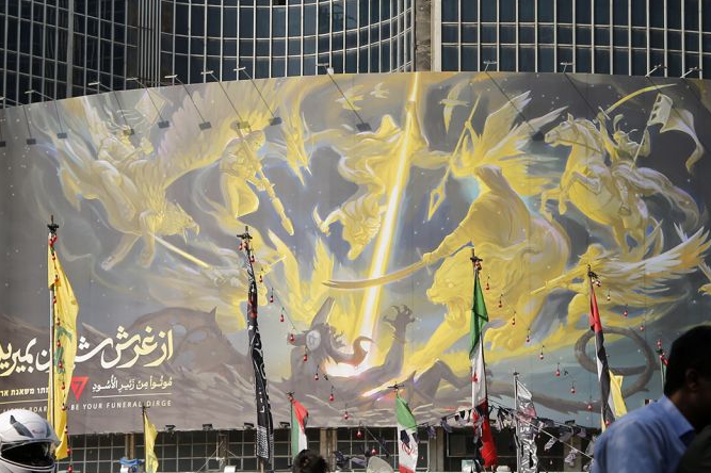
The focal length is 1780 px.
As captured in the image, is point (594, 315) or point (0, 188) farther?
point (0, 188)

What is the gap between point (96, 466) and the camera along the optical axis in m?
75.5

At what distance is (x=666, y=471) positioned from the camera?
4.75 m

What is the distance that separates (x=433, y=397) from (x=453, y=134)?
1065 centimetres

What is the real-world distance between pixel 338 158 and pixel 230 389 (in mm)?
10268

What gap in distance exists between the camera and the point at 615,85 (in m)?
72.6

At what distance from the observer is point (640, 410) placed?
4.91m

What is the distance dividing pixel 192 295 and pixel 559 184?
15466 millimetres

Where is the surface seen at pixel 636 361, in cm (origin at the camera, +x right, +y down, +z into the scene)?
(1110, 494, 7015)

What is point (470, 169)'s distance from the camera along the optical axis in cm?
7105

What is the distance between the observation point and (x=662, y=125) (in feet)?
237

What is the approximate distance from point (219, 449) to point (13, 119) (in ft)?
56.6

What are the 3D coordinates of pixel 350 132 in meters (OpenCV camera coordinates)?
(-0.22, -4.17, 71.70)

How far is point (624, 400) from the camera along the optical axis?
225 ft

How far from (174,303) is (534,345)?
14.8 m

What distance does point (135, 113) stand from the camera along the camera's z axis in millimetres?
74466

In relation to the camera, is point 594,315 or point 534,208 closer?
point 594,315

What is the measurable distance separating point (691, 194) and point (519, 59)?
1219 centimetres

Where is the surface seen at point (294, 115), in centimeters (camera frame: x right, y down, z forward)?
(-246, -489, 7233)

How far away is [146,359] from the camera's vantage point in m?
72.8

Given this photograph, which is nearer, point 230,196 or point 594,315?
point 594,315
